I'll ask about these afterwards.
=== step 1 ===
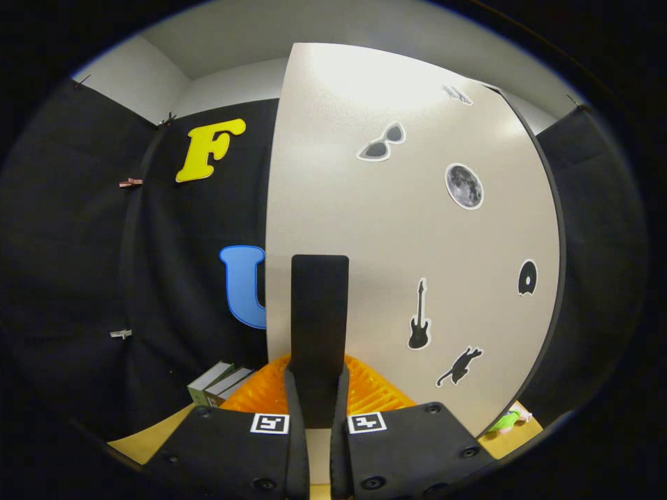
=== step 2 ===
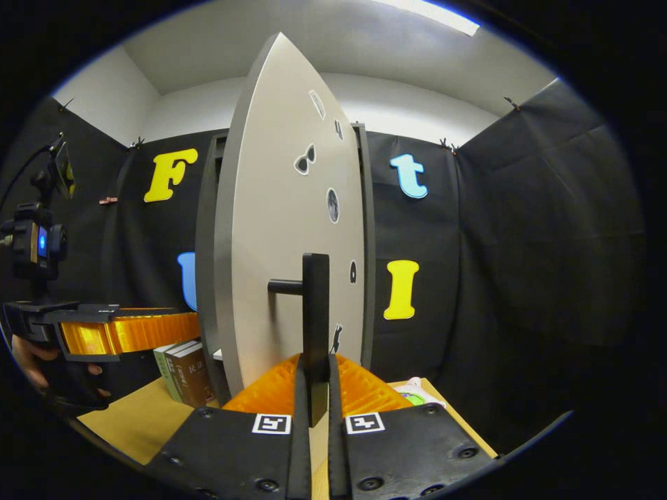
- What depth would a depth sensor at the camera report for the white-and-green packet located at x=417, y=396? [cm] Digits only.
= 51.8
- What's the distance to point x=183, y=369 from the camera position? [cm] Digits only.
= 45.1
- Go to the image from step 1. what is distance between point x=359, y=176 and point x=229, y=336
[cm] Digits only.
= 71.7
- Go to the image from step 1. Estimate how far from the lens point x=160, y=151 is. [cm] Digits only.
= 68.3
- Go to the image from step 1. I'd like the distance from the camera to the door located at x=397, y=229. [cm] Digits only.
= 17.2
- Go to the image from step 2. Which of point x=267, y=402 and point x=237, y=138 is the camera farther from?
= point x=237, y=138
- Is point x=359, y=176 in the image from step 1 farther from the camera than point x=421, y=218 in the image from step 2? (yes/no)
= No.
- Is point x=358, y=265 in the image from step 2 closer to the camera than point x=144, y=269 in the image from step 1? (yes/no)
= Yes.
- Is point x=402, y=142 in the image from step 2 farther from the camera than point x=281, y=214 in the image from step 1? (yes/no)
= Yes.
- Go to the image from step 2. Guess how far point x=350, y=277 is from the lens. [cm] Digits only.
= 33.4
